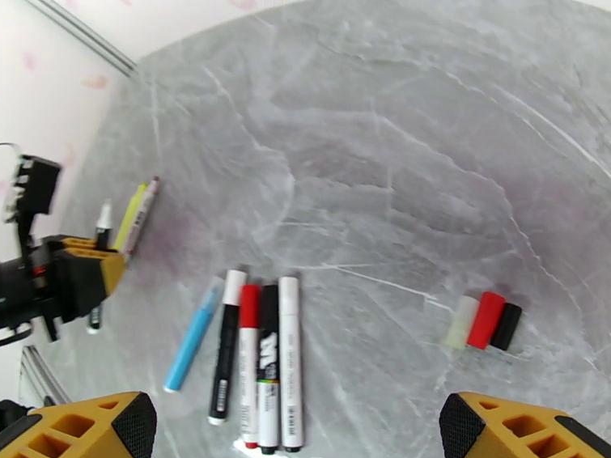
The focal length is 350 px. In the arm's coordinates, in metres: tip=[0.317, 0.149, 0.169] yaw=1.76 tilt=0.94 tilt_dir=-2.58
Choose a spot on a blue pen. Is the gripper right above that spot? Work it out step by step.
Blue pen: at (201, 321)
Going straight down, the gripper lands at: (401, 387)
Offset right in the picture ≈ -0.182 m
Offset up in the picture ≈ 0.063 m
Picture right, in the arm's axes = (cos(yaw), sin(yaw)) = (cos(1.76), sin(1.76)) = (-0.188, 0.982)
Picture up, in the arm's axes = (-sin(yaw), cos(yaw)) = (-0.982, -0.188)
Move = offset right × picture right + offset up × picture up = -0.182 × (-0.188, 0.982) + 0.063 × (-0.982, -0.188) = (-0.028, -0.191) m
New position = tip + move = (0.317, 0.149) + (-0.028, -0.191) = (0.289, -0.042) m
Distance to move = √((-0.028)² + (-0.191)²) = 0.193 m
Lined up (within 0.02 m)? 0.193 ≥ 0.02, so no
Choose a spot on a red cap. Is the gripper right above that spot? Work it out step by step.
Red cap: at (250, 294)
Going straight down, the gripper lands at: (401, 387)
Offset right in the picture ≈ -0.122 m
Offset up in the picture ≈ 0.082 m
Picture right, in the arm's axes = (cos(yaw), sin(yaw)) = (cos(1.76), sin(1.76)) = (-0.188, 0.982)
Picture up, in the arm's axes = (-sin(yaw), cos(yaw)) = (-0.982, -0.188)
Move = offset right × picture right + offset up × picture up = -0.122 × (-0.188, 0.982) + 0.082 × (-0.982, -0.188) = (-0.058, -0.135) m
New position = tip + move = (0.317, 0.149) + (-0.058, -0.135) = (0.259, 0.014) m
Distance to move = √((-0.058)² + (-0.135)²) = 0.147 m
Lined up (within 0.02 m)? 0.147 ≥ 0.02, so no
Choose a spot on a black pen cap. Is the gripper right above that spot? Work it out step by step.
Black pen cap: at (508, 321)
Going straight down, the gripper lands at: (401, 387)
Offset right in the picture ≈ 0.082 m
Offset up in the picture ≈ 0.035 m
Picture right, in the arm's axes = (cos(yaw), sin(yaw)) = (cos(1.76), sin(1.76)) = (-0.188, 0.982)
Picture up, in the arm's axes = (-sin(yaw), cos(yaw)) = (-0.982, -0.188)
Move = offset right × picture right + offset up × picture up = 0.082 × (-0.188, 0.982) + 0.035 × (-0.982, -0.188) = (-0.050, 0.074) m
New position = tip + move = (0.317, 0.149) + (-0.050, 0.074) = (0.267, 0.223) m
Distance to move = √((-0.050)² + 0.074²) = 0.089 m
Lined up (within 0.02 m)? 0.089 ≥ 0.02, so no
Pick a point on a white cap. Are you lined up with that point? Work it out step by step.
White cap: at (236, 279)
Going straight down, the gripper lands at: (401, 387)
Offset right in the picture ≈ -0.139 m
Offset up in the picture ≈ 0.099 m
Picture right, in the arm's axes = (cos(yaw), sin(yaw)) = (cos(1.76), sin(1.76)) = (-0.188, 0.982)
Picture up, in the arm's axes = (-sin(yaw), cos(yaw)) = (-0.982, -0.188)
Move = offset right × picture right + offset up × picture up = -0.139 × (-0.188, 0.982) + 0.099 × (-0.982, -0.188) = (-0.071, -0.155) m
New position = tip + move = (0.317, 0.149) + (-0.071, -0.155) = (0.246, -0.006) m
Distance to move = √((-0.071)² + (-0.155)²) = 0.170 m
Lined up (within 0.02 m)? 0.170 ≥ 0.02, so no
